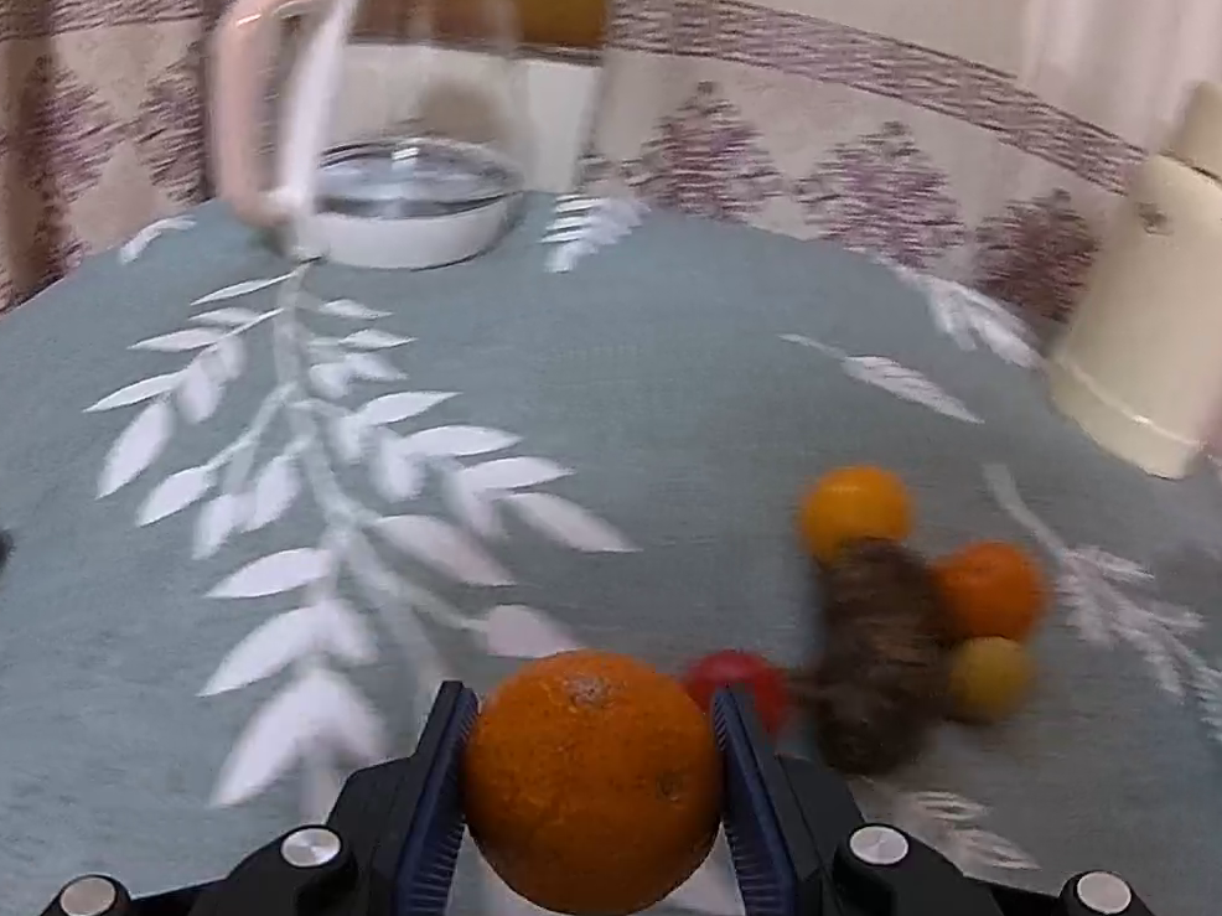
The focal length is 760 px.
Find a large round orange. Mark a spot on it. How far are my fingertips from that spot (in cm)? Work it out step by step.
Where the fingertips would meet: pixel (587, 713), depth ≈ 13.1 cm
Large round orange: pixel (593, 766), depth ≈ 9.4 cm
Ahead = object depth − fingertip depth = 9.4 − 13.1 = -3.7 cm
Right of the fingertips ≈ 0.1 cm
Down from the fingertips ≈ -0.2 cm
Total distance = √(ahead² + right² + down²) = √((-3.7)² + 0.1² + (-0.2)²) = 3.7 cm
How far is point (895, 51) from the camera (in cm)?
48.0
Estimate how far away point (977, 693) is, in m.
0.204
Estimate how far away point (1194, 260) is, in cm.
31.7
